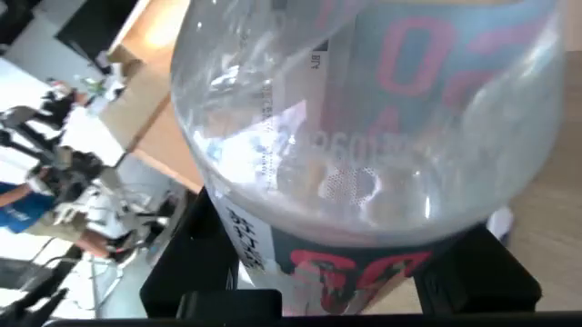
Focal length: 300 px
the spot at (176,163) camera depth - 0.837 meters.
